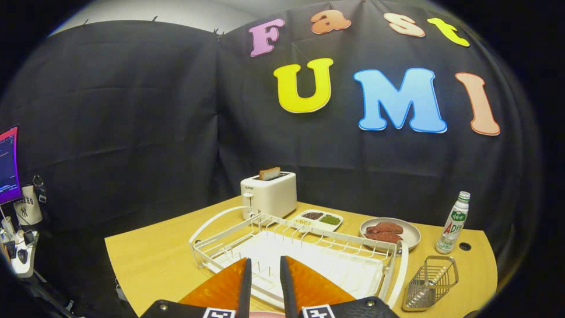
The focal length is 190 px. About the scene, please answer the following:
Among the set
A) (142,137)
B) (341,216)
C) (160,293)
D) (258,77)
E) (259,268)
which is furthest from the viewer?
(258,77)

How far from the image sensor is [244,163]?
40.85 inches

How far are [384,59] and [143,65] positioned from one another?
1.136 m

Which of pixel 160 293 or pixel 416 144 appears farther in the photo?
pixel 416 144

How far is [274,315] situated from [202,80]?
1235mm

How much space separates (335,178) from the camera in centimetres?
78.1

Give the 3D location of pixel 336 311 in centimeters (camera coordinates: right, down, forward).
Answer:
(2.6, 7.3, 5.3)

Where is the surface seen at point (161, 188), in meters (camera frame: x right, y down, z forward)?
(-0.611, 0.153, 0.822)

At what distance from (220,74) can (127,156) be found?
78.4 centimetres

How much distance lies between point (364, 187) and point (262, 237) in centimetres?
46.1

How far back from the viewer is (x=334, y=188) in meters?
0.780

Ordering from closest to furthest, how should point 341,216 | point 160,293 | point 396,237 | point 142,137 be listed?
point 160,293, point 396,237, point 341,216, point 142,137

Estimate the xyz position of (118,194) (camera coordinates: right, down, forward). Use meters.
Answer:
(-0.755, 0.158, 0.630)

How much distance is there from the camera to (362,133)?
0.714 metres

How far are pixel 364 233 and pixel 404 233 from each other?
0.142 metres

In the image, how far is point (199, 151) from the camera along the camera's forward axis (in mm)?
1007

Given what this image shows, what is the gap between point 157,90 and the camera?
77.8cm

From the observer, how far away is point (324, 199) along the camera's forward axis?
31.76 inches

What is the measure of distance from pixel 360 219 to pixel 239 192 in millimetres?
692

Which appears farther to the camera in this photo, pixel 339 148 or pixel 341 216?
pixel 339 148

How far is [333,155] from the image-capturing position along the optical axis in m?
0.786

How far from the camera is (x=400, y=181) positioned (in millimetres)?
623

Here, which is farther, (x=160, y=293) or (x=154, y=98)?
(x=154, y=98)
